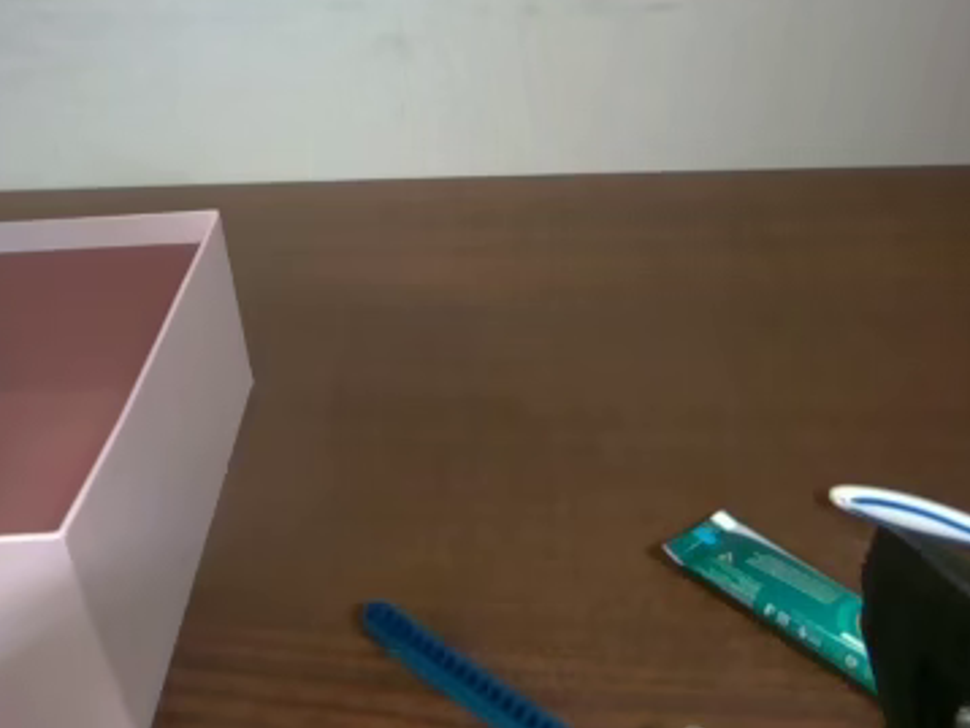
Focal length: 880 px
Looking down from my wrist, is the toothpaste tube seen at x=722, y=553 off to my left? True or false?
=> False
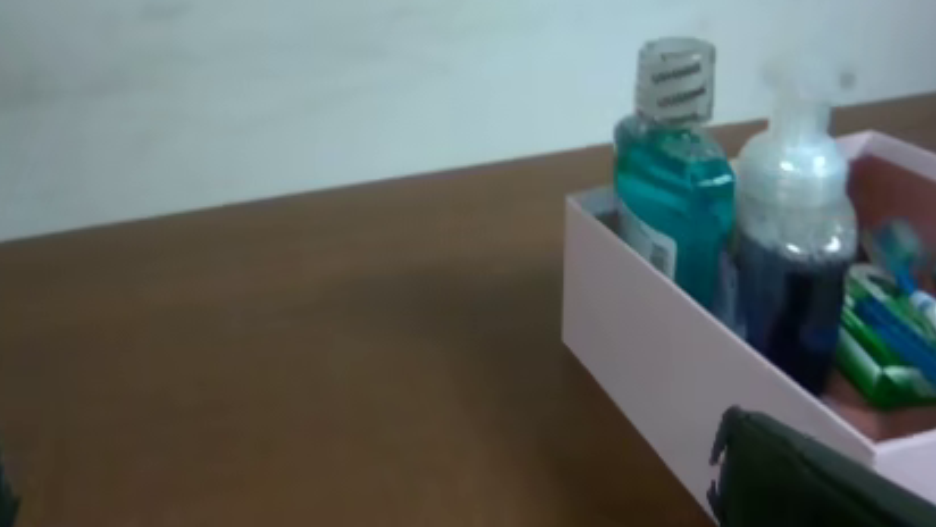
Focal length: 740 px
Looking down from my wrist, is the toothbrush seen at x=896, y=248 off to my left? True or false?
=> False
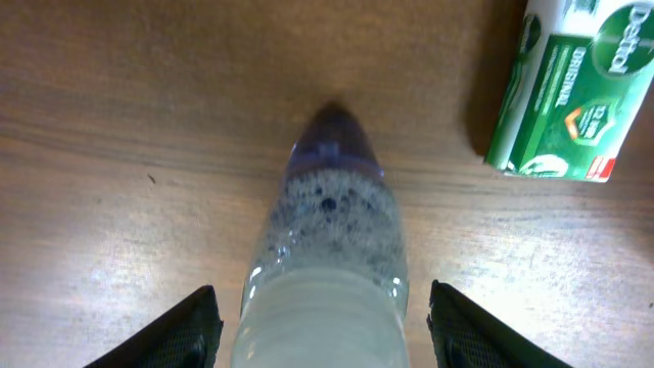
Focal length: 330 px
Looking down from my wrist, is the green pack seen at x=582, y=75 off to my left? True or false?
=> False
